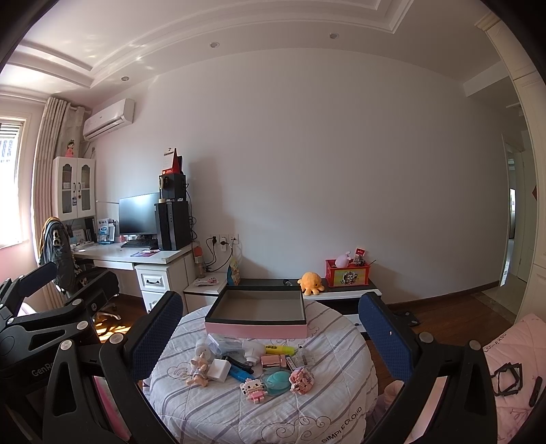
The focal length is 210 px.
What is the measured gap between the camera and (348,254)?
1547 millimetres

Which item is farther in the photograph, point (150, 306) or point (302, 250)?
point (302, 250)

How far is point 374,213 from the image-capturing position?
5.234 ft

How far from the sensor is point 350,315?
1320 millimetres

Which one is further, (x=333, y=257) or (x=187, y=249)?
(x=333, y=257)

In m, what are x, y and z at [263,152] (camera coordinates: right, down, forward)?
(-0.048, -0.654, 1.612)

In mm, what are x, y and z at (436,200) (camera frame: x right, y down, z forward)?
(1587, -309, 1507)

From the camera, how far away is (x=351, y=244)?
164.9 centimetres

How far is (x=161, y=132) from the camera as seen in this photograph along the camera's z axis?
1.652 metres

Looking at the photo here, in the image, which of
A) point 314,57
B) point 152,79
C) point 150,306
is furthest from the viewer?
point 152,79

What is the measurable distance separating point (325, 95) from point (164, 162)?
1.450 metres

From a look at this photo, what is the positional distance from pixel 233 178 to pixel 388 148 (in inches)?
53.54

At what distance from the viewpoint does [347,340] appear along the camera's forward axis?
472 millimetres

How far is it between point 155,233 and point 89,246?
0.931 m

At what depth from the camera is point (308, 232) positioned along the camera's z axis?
1668 millimetres

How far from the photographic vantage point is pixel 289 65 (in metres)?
1.463

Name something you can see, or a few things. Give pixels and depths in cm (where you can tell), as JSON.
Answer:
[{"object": "striped cloth", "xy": [191, 413]}, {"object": "low cabinet", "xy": [341, 290], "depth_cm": 142.8}, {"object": "white desk", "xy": [137, 256], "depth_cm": 131.3}, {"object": "yellow highlighter", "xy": [278, 349], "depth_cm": 45.3}, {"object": "teal disc", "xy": [277, 380], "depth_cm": 33.8}, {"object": "white charger", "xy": [218, 371], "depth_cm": 36.4}]

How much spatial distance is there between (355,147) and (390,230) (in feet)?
2.521
